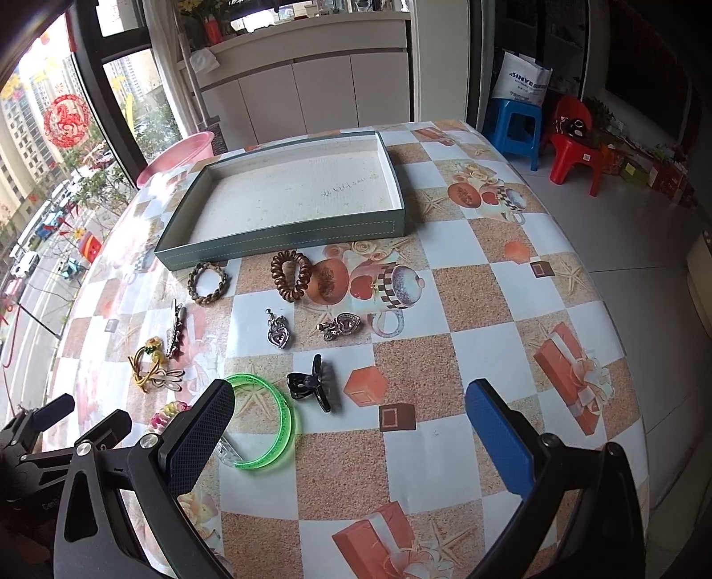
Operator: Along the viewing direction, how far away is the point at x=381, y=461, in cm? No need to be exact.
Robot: ~16 cm
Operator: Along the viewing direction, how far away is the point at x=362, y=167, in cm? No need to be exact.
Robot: ~35 cm
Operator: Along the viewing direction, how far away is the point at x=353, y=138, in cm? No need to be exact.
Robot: ~37 cm
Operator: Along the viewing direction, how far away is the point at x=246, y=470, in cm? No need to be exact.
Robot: ~17 cm
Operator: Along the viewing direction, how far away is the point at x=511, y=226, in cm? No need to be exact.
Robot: ~26 cm
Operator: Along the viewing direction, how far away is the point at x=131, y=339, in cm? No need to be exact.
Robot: ~24 cm
